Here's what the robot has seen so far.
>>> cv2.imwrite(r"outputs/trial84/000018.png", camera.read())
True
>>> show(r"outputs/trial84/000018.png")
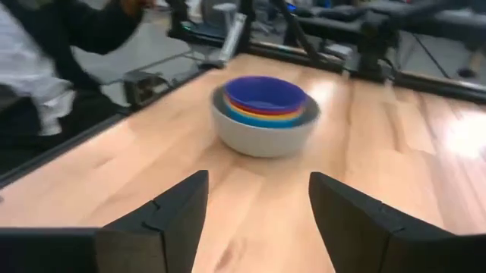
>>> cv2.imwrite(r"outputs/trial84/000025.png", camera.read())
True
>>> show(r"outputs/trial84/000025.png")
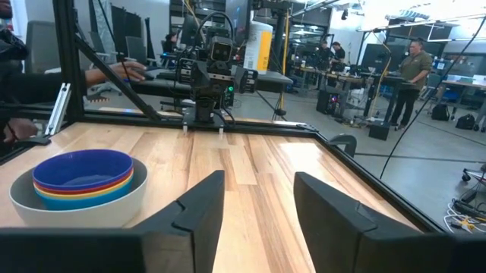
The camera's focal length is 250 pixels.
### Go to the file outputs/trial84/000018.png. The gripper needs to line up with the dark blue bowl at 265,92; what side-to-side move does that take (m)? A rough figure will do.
right 0.03 meters

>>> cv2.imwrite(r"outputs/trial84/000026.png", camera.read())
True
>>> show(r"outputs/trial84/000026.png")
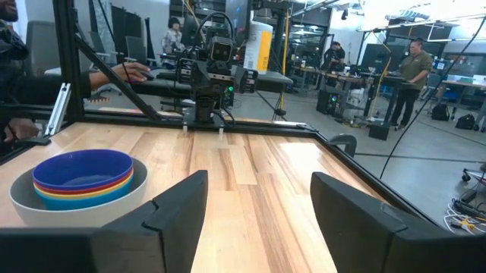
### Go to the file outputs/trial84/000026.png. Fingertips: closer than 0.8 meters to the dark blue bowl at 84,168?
yes

